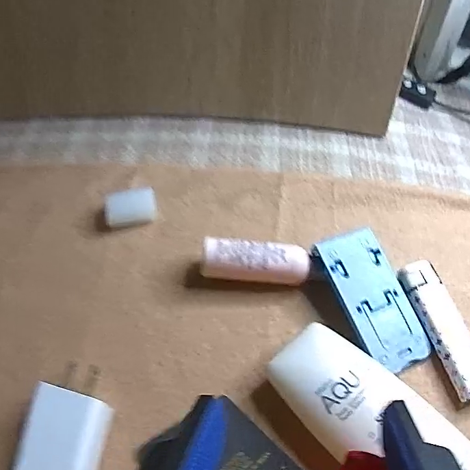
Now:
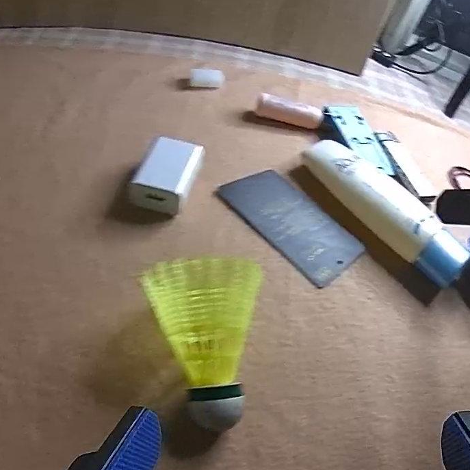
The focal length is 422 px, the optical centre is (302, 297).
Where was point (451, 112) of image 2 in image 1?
out of view
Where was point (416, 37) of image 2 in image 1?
[464, 51]
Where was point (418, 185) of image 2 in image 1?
[467, 370]
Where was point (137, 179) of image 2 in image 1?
out of view
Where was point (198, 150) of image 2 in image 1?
[96, 407]
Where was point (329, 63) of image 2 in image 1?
[333, 123]
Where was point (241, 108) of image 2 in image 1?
[186, 259]
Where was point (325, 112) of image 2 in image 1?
[315, 257]
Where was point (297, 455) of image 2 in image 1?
out of view
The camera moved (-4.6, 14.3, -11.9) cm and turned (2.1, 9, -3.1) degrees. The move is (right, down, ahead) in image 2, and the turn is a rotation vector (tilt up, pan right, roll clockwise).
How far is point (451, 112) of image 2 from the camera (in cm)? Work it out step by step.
Match in image 1: out of view, so can't triangulate
Depth ≈ 44.1 cm
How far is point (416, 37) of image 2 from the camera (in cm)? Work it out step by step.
Match in image 1: (464, 51)
Lens distortion: too large to triangulate
Depth ≈ 46.0 cm
